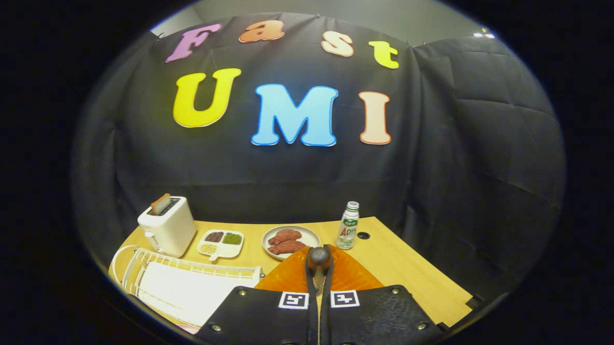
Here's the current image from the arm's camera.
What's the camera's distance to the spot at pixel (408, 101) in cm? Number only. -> 75.8
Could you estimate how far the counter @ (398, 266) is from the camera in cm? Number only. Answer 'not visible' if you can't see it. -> 39.1
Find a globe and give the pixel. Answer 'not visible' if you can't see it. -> not visible
